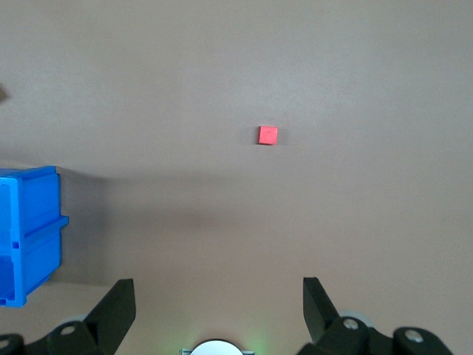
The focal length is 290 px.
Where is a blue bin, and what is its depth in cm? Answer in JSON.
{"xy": [32, 221], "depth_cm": 55.5}
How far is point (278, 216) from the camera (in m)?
0.65
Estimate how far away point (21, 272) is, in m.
0.52
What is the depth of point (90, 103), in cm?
61.3
